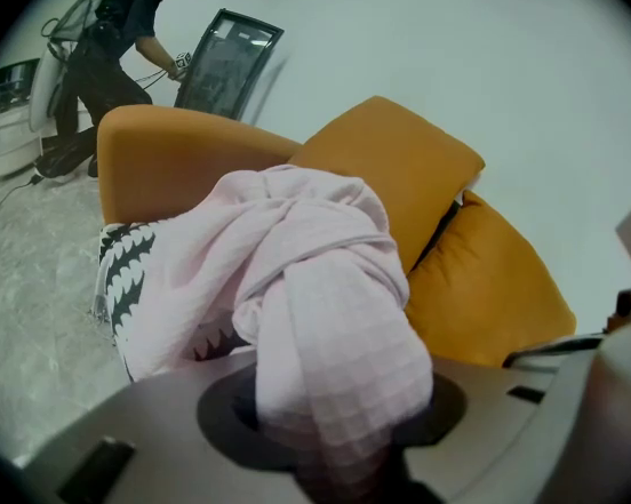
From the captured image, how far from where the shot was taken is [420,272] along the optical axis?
29.5cm

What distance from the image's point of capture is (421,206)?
269 mm

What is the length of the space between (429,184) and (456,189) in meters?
0.070

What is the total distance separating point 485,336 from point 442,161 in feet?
1.161

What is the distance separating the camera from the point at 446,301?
9.27 inches

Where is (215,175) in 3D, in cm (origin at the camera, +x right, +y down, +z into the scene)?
(-18.3, -13.9, 28.2)

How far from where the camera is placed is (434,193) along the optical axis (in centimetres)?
27.0

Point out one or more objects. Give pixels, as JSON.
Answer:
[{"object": "waffle-textured pink cloth", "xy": [325, 309]}]

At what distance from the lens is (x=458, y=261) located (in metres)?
0.250

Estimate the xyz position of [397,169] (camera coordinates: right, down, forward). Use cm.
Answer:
(15.0, -15.7, 28.5)

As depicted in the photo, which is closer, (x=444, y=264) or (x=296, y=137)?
(x=444, y=264)

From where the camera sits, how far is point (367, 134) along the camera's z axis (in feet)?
1.029

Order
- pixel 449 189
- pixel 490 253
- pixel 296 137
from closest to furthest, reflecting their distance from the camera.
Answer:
pixel 490 253 → pixel 449 189 → pixel 296 137

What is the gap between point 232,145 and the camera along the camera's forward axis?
0.885 ft

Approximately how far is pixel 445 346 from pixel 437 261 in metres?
0.157

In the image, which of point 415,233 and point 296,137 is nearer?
point 415,233

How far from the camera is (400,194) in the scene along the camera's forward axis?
275 millimetres

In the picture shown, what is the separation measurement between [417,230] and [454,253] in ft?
0.292
